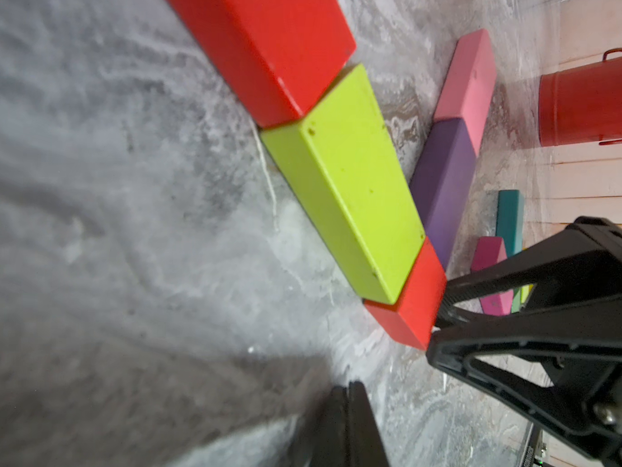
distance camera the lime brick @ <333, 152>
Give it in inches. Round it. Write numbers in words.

Three inches.

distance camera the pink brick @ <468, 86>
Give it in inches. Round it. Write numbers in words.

Six inches.

